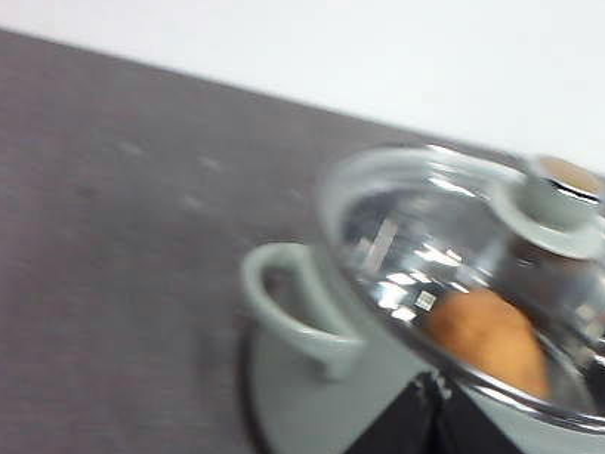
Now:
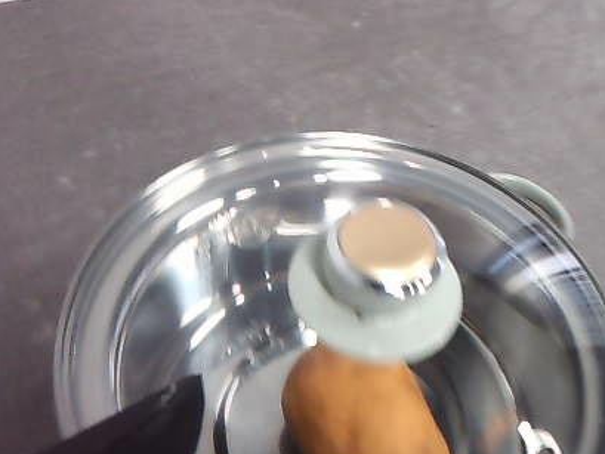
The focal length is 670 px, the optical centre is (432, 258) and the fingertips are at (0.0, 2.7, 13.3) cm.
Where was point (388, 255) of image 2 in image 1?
[569, 180]
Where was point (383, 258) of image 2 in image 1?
[564, 179]
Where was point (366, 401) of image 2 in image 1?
[498, 324]
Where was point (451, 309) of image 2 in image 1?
[596, 246]
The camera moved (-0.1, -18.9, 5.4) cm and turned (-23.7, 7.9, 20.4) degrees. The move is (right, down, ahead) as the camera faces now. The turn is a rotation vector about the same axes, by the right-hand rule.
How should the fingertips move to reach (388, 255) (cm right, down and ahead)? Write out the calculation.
Same point in image 1: (569, 180)
Lens distortion: small
Corrected for the turn = (569, 180) rotated by (23.7, -7.9, -20.4) degrees = (395, -159)
Disparity in y = -159 - 255 = -414 px
Pixels from centre = -159 - 258 = -417 px
Depth = (focal length * move down - pixels from centre * move ahead) / disparity = (670 * (-18.9) - (-417) * 5.4) / (-414) = (-12663 - (-2251.8)) / (-414) = -10411.2 / (-414) = 25.1 cm
Right of the camera = (x - centre x) * depth / focal length = (388 - 432) * 25.1 / 670 = -1.6 cm
Down from the camera = (y - centre y) * depth / focal length = (255 - 258) * 25.1 / 670 = -0.1 cm
From the fingertips = (right, down, depth) - fingertips = (-1.6, -0.1, 25.1) - (0.0, 2.7, 13.3) = (-1.6, -2.8, 11.8) cm
Would closing now pinch that exact spot? no
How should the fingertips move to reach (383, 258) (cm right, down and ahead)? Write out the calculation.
Same point in image 1: (564, 179)
Lens distortion: small
Corrected for the turn = (564, 179) rotated by (23.7, -7.9, -20.4) degrees = (389, -159)
Disparity in y = -159 - 258 = -417 px
Pixels from centre = -159 - 258 = -417 px
Depth = (focal length * move down - pixels from centre * move ahead) / disparity = (670 * (-18.9) - (-417) * 5.4) / (-417) = (-12663 - (-2251.8)) / (-417) = -10411.2 / (-417) = 25.0 cm
Right of the camera = (x - centre x) * depth / focal length = (383 - 432) * 25.0 / 670 = -1.8 cm
Down from the camera = (y - centre y) * depth / focal length = (258 - 258) * 25.0 / 670 = 0.0 cm
From the fingertips = (right, down, depth) - fingertips = (-1.8, 0.0, 25.0) - (0.0, 2.7, 13.3) = (-1.8, -2.7, 11.7) cm
Would closing now pinch that exact spot? no
